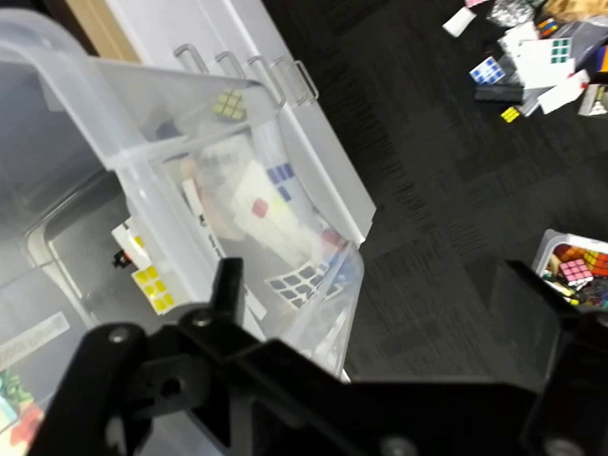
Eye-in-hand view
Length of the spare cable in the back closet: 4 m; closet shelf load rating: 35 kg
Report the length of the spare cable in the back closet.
4 m

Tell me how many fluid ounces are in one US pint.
There are 16 US fluid ounces in one US pint.

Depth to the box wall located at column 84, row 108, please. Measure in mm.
about 191 millimetres

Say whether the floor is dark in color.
Yes, the floor is dark.

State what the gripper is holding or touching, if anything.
The gripper does not appear to be holding anything.

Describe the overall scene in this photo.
A black gripper is in the foreground, near large clear plastic bins that contain papers or stickers with colored grid patterns. White drawers with metal handles stand beside a dark carpeted floor. More small items, including colorful puzzle cubes, are piled on the floor and in a small container on the right.

